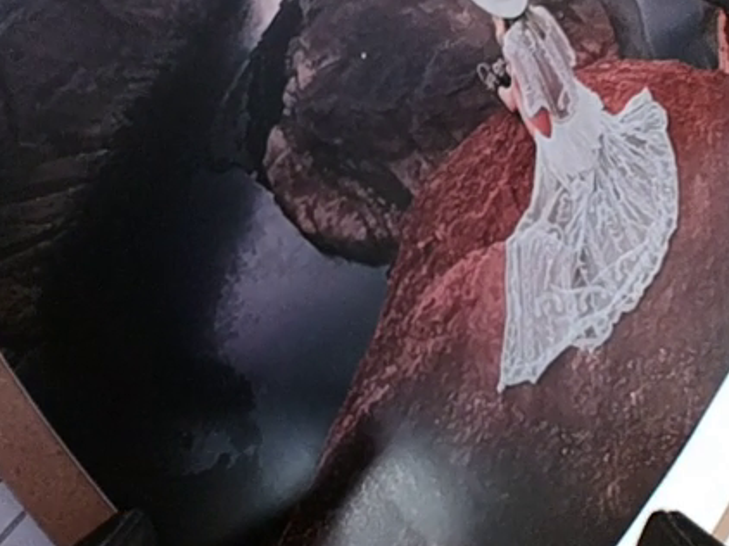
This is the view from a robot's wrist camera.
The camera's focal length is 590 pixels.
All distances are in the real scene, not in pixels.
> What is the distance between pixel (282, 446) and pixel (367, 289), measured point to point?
3.7 cm
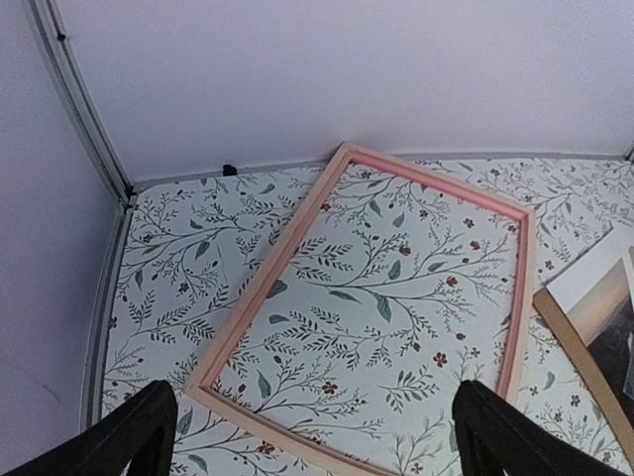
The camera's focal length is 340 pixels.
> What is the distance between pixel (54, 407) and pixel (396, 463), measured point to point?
38.6 cm
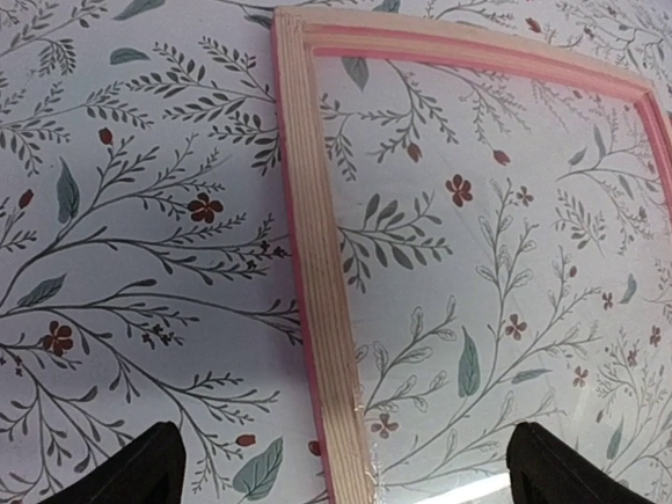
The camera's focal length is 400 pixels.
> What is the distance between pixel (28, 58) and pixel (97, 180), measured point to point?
9.9 cm
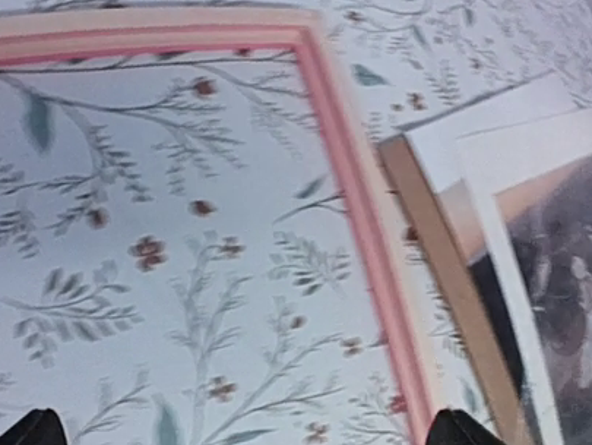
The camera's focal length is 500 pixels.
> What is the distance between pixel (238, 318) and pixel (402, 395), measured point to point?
11.9 cm
